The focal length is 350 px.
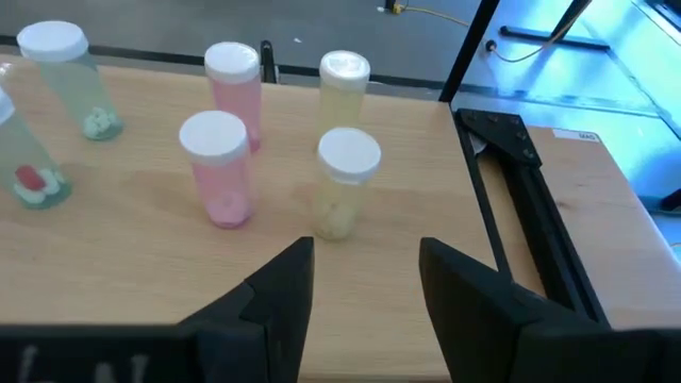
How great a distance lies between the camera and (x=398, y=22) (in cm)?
209.8

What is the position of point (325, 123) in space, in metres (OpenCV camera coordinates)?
(-0.009, -0.039, 0.207)

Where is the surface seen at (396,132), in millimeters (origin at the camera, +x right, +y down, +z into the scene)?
(39, -40, 242)

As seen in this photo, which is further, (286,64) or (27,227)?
(286,64)

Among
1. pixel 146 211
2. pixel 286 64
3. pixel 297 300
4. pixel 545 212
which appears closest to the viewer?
pixel 297 300

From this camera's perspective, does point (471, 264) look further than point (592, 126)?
No

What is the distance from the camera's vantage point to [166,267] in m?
0.17

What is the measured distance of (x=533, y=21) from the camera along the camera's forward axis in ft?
7.55

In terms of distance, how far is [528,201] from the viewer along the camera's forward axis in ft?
0.86

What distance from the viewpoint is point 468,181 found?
22.4cm

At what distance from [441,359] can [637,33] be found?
9.519 feet

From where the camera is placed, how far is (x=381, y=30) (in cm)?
202.3

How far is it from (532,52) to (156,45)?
2.12 meters

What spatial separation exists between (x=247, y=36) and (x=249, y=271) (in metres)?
1.89

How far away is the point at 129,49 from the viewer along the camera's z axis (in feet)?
5.28

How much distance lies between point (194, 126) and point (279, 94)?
0.12 meters

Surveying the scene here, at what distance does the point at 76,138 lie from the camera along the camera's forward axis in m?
0.20

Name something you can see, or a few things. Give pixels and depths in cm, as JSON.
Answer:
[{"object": "medicine bottles", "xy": [346, 182], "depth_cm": 14.2}, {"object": "shelf", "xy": [127, 255], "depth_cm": 16.9}]
